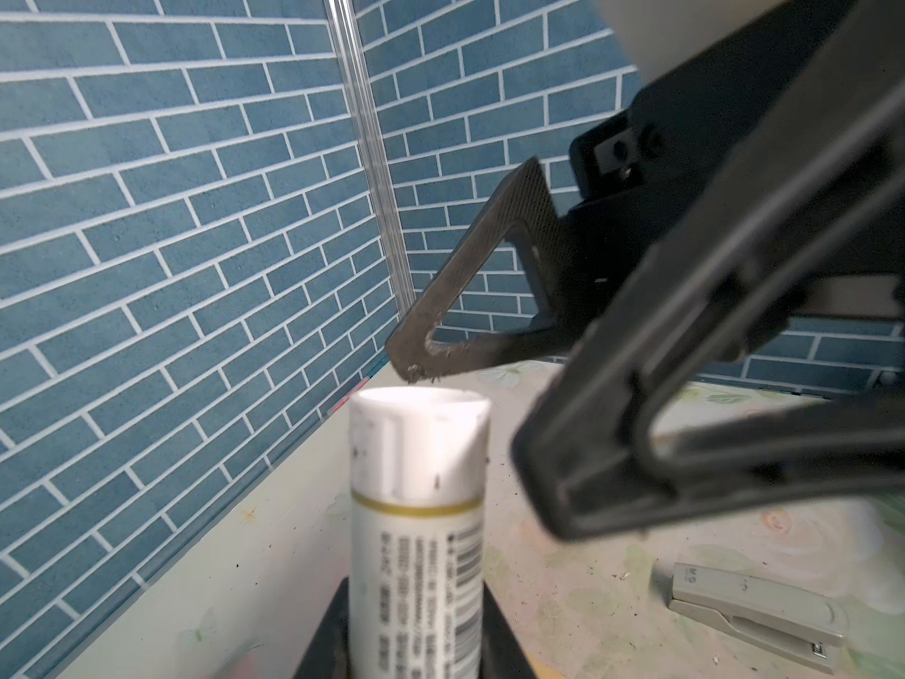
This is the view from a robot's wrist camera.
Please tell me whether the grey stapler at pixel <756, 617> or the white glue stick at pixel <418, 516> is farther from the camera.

the grey stapler

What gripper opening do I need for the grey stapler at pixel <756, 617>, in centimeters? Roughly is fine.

5 cm

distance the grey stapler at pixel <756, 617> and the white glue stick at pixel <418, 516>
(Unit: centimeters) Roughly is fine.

39 cm

